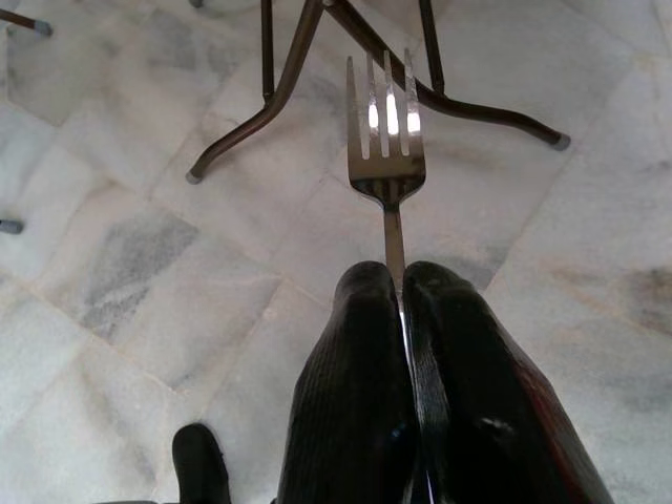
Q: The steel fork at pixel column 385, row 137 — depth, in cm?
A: about 12.3 centimeters
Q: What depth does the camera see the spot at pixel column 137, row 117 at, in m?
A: about 0.874 meters
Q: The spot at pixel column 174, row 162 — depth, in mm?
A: about 828 millimeters
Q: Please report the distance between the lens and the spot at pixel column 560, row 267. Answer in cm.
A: about 65.5 centimeters
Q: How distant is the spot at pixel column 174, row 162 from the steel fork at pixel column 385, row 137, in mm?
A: about 789 millimeters
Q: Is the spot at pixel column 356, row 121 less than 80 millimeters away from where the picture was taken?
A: no
